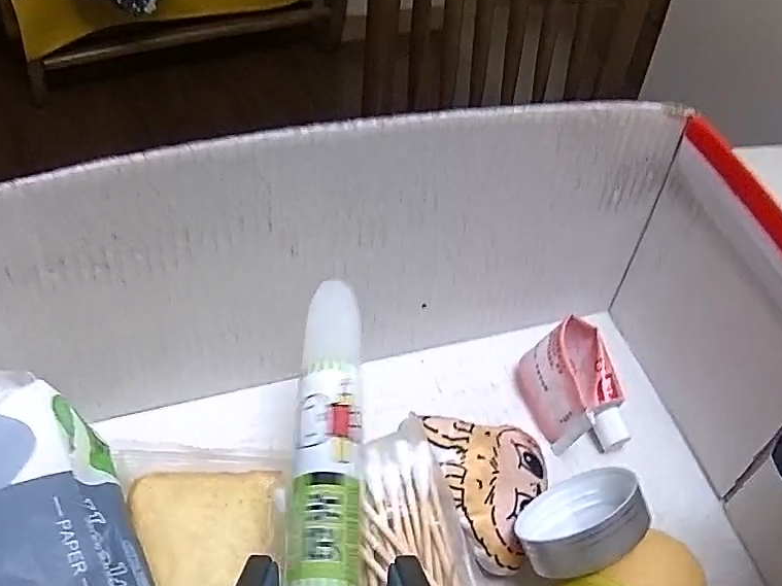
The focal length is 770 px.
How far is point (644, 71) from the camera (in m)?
1.00
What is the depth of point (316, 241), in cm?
24.0
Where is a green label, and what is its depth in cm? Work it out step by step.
Pixel: (320, 576)
Endpoints: (289, 539), (359, 542)
Size in pixels = sqrt((359 - 289)**2 + (542 - 539)**2) = 70 px
Real size ~ 1.4 cm
Depth = focal length * real size / size in pixels = 770 * 1.4 / 70 = 15.4 cm
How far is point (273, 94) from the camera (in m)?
1.64
